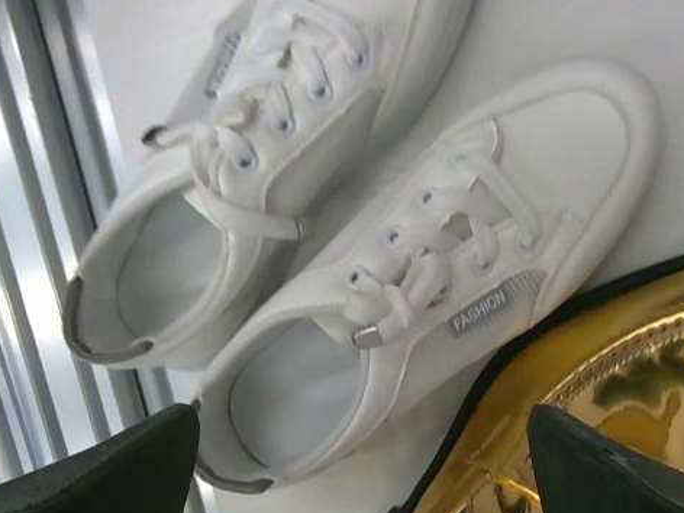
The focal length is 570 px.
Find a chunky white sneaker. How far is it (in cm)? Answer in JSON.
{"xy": [515, 205], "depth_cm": 21.0}
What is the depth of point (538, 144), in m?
0.216
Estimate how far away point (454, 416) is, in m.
0.283
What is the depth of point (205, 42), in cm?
27.7
